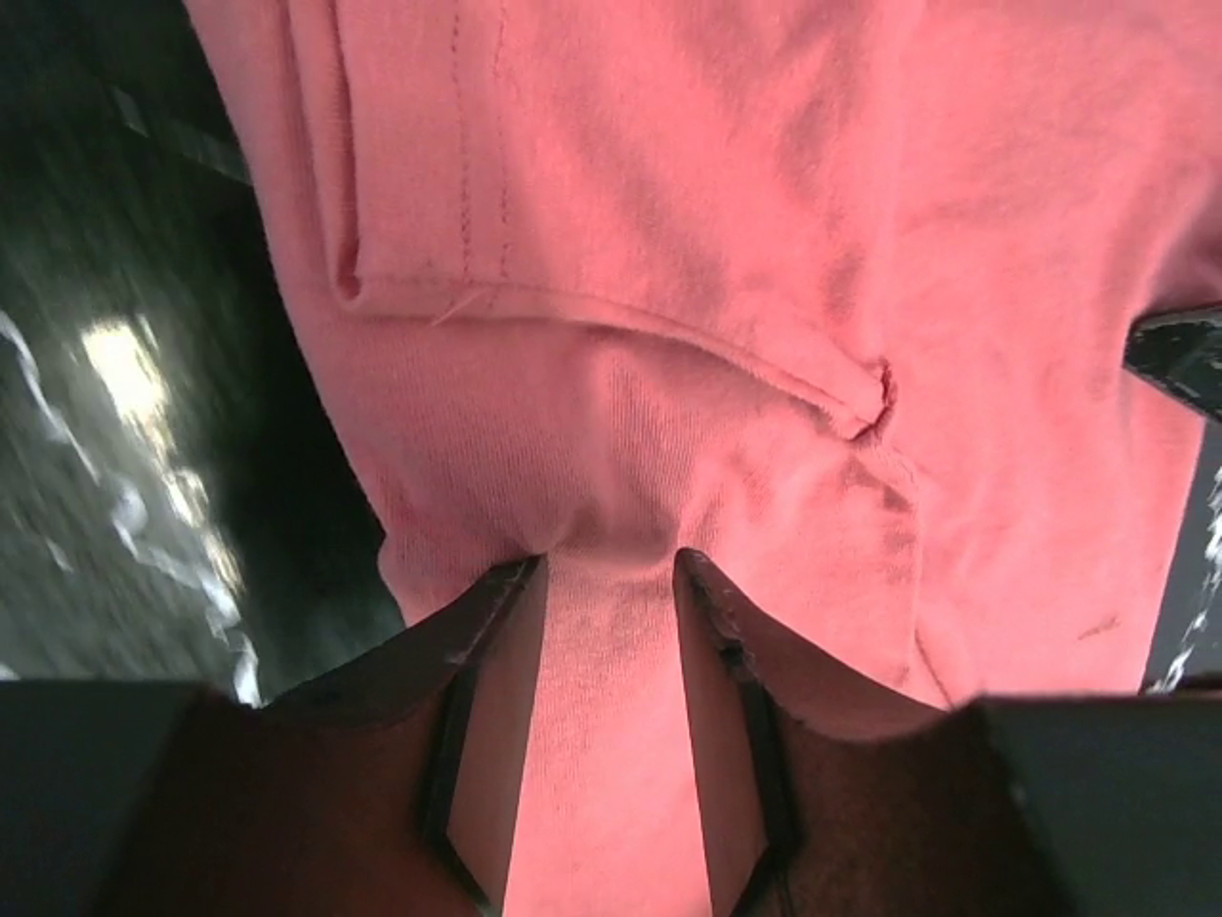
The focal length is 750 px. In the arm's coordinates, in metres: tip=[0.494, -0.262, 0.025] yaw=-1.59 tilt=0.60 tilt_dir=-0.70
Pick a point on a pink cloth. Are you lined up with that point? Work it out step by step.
Pink cloth: at (770, 285)
Spot straight below the gripper: (604, 562)
Offset right in the image: about 0.034 m
Offset up in the image: about 0.052 m
Image right, in the arm's axes = (cos(yaw), sin(yaw)) = (cos(-1.59), sin(-1.59)) = (-0.019, -1.000)
Image up, in the arm's axes = (-sin(yaw), cos(yaw)) = (1.000, -0.019)
Move = offset right * image right + offset up * image up = 0.034 * (-0.019, -1.000) + 0.052 * (1.000, -0.019) = (0.051, -0.035) m
Goal = tip + move = (0.494, -0.262) + (0.051, -0.035) = (0.545, -0.297) m
Length of the move = sqrt(0.051^2 + (-0.035)^2) = 0.062 m
Lined up (within 0.02 m)? 0.062 >= 0.02, so no
